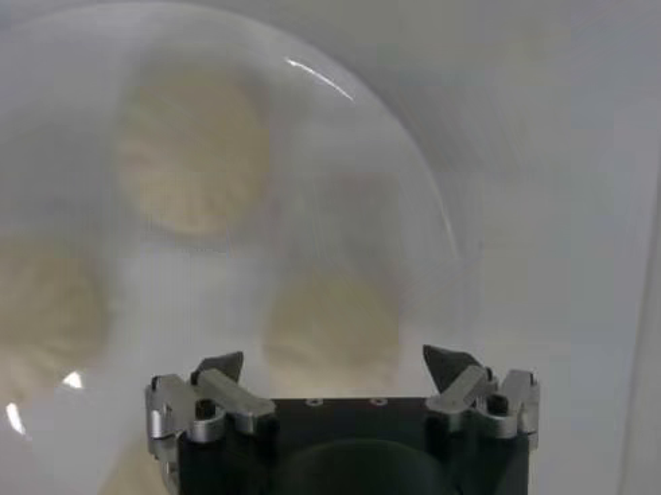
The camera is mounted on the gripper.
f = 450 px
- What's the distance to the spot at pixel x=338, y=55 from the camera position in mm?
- 266 mm.
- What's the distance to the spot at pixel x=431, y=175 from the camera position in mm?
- 285 mm.
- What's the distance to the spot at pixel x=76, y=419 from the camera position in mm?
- 225 mm.
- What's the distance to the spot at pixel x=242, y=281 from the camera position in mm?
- 248 mm.
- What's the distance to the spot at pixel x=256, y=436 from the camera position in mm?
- 144 mm.
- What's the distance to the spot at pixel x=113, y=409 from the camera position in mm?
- 231 mm.
